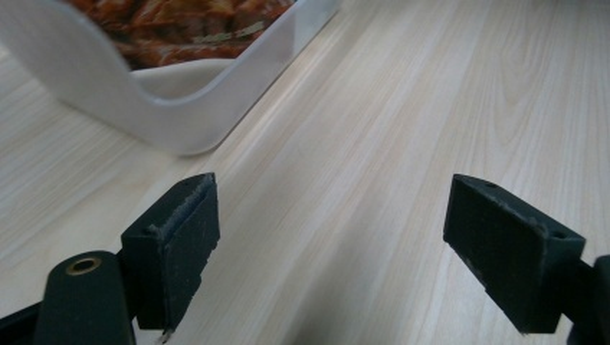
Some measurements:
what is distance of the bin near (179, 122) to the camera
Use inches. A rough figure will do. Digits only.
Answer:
6
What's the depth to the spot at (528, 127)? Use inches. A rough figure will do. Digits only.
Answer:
8
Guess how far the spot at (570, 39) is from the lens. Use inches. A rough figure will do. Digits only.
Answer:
11
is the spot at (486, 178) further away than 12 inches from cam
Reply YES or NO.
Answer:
NO
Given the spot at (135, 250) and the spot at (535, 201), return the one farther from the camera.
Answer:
spot at (535, 201)
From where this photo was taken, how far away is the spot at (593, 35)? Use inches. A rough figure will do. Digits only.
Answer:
11
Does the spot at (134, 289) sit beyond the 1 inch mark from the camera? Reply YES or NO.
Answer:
YES
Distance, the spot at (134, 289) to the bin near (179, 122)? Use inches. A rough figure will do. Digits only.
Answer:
4
